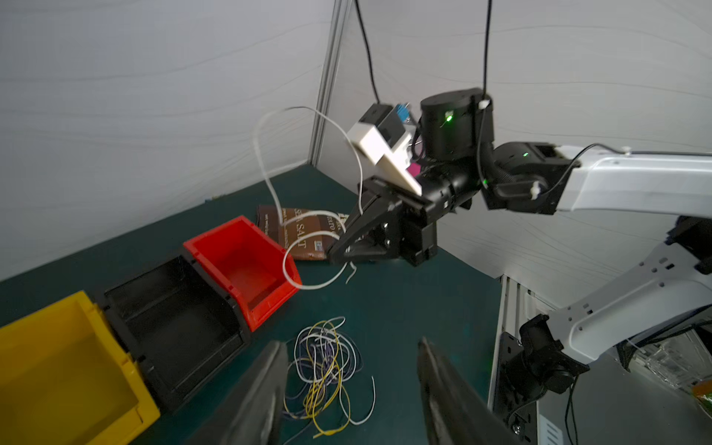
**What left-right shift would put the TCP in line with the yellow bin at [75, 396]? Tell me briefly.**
Roughly 34.1 cm to the left for the yellow bin.

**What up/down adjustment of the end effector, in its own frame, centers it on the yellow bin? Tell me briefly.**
23.8 cm down relative to the gripper axis.

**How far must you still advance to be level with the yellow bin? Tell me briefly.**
Still 11.8 cm.

